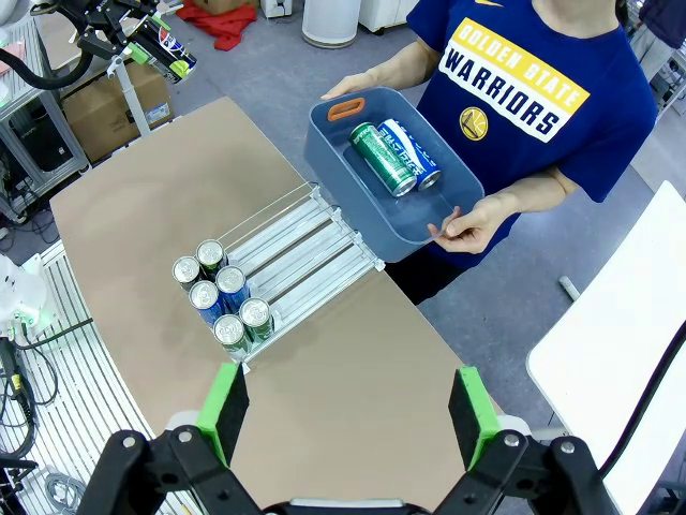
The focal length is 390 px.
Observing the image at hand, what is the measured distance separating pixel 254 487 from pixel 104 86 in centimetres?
233.0

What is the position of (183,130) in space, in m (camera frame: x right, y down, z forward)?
(-0.428, -0.398, 1.029)

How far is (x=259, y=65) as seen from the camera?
96.56 inches

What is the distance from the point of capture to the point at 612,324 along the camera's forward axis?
63.2cm

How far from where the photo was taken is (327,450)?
2.252ft

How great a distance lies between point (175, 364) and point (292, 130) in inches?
68.31

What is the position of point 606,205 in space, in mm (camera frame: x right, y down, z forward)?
(1639, -376, 1914)

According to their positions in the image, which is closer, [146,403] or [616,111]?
[616,111]

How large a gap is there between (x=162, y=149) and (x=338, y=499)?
38.37 inches

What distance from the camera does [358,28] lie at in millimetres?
2613

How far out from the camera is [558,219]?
1.878m

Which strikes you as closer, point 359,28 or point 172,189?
point 172,189

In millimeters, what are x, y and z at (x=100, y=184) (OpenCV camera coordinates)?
(-654, -238, 955)

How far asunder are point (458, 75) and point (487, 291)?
4.226 feet

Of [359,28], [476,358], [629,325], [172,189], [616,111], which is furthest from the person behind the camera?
[359,28]

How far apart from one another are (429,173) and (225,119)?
0.646m

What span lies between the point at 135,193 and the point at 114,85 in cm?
154.3

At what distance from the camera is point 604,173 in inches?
22.63

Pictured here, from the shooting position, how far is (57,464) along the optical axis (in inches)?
26.96

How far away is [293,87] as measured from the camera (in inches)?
92.05

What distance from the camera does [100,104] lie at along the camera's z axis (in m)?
1.851

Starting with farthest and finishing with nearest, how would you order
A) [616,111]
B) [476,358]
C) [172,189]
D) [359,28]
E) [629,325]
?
[359,28], [476,358], [172,189], [629,325], [616,111]
